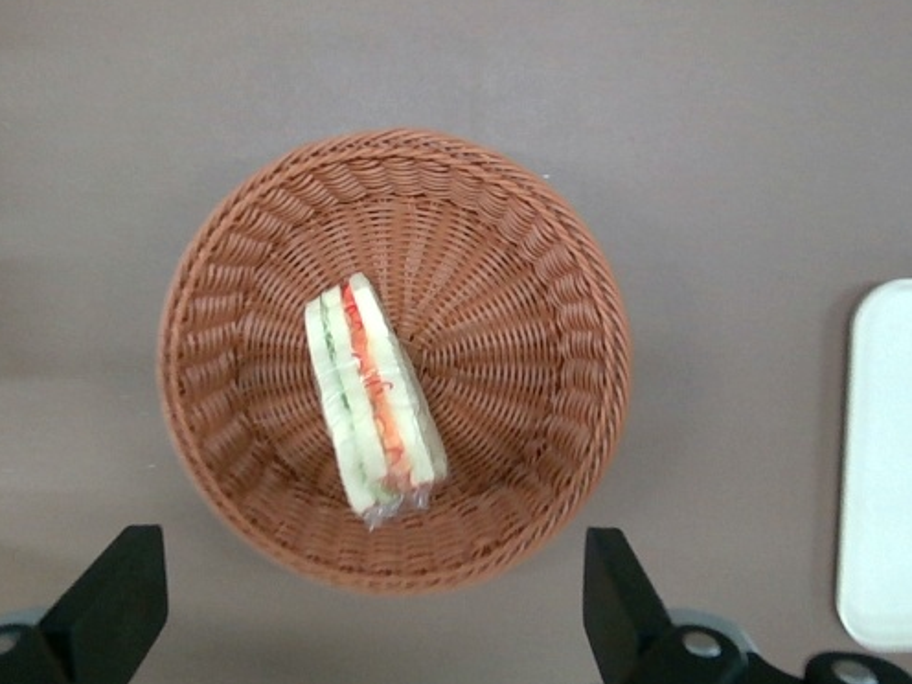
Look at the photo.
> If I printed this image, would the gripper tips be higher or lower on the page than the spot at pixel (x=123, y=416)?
lower
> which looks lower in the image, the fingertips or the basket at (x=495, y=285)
the fingertips
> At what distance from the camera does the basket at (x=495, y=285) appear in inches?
18.6
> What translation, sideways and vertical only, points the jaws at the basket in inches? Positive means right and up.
(2.2, 0.6)
